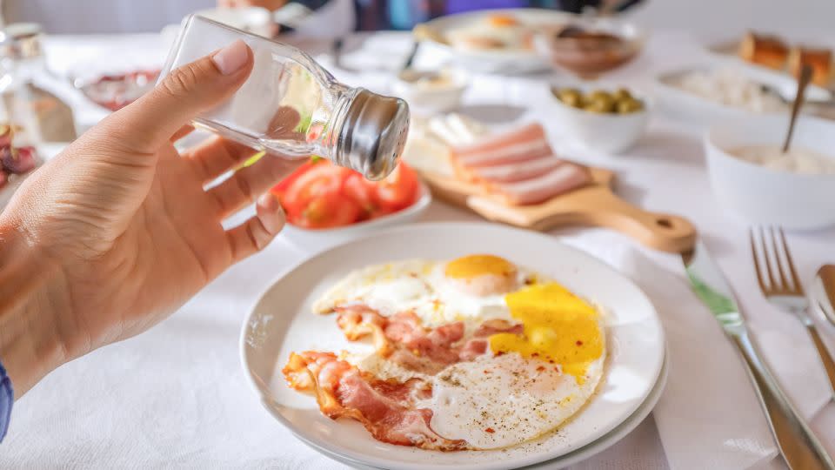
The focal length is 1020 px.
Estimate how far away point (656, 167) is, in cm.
101.8
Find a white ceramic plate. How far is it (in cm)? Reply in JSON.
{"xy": [498, 55], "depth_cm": 122.9}
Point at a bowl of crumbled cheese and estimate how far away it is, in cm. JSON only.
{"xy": [728, 94], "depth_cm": 111.9}
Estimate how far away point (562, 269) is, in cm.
81.4
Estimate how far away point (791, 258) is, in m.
0.851
